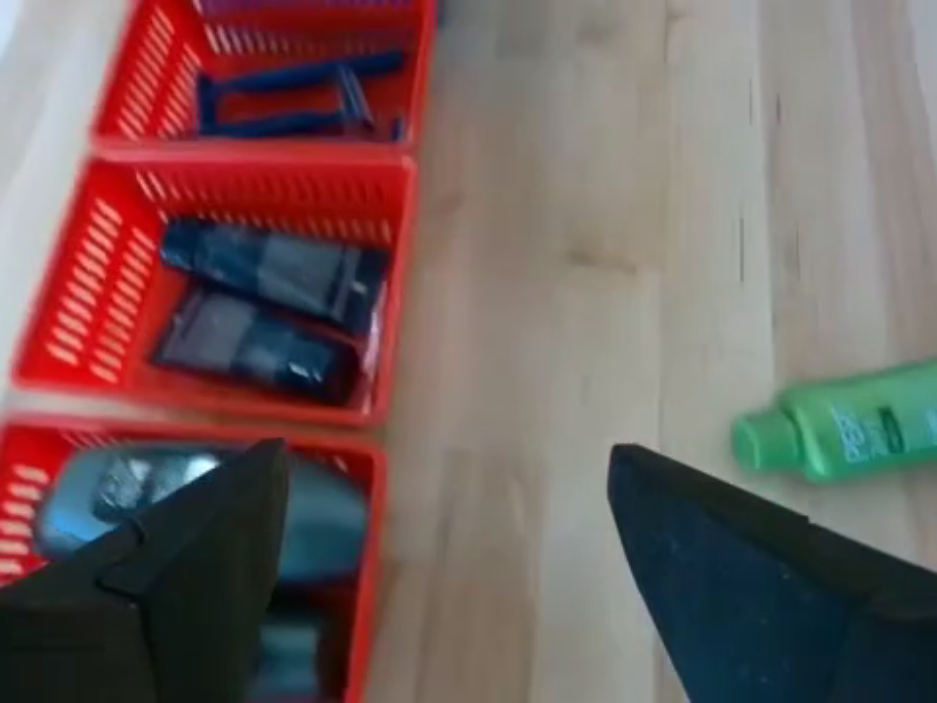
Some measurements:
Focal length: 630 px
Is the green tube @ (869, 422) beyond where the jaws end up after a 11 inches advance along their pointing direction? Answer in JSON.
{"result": false}
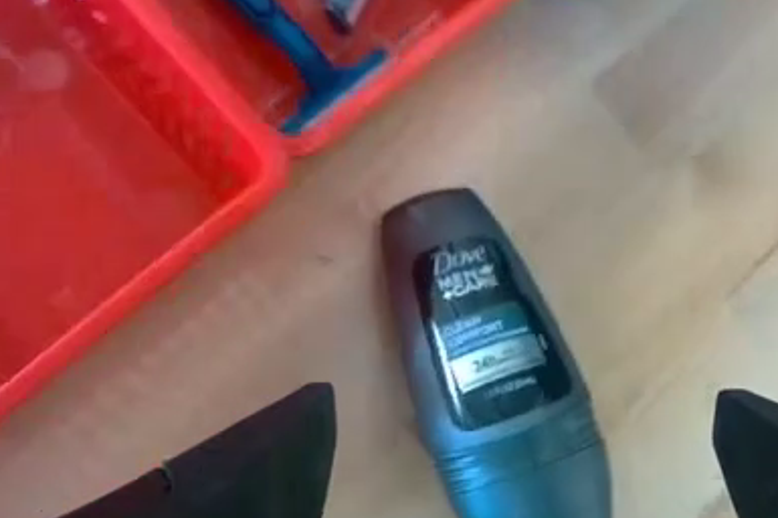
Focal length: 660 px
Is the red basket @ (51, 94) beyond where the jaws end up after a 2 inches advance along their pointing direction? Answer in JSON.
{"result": true}
